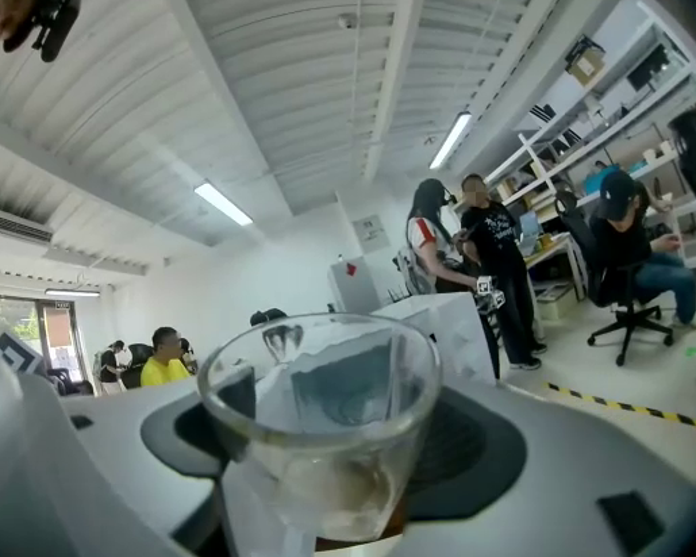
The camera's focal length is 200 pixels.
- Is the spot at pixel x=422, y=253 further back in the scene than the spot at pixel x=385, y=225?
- Nope
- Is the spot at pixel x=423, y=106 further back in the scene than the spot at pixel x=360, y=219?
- Nope
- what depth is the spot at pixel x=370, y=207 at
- ~11.3 feet
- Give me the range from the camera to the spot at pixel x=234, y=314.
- ~10.8 feet
